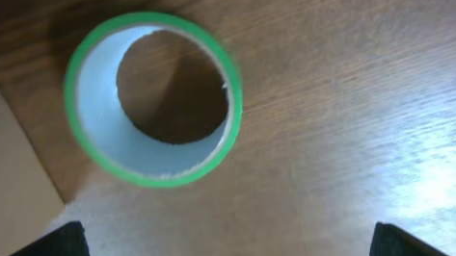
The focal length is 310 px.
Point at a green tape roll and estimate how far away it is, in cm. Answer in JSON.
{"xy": [150, 163], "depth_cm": 18.4}
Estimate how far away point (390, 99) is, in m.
0.200
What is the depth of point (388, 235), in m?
0.087
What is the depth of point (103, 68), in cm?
18.1
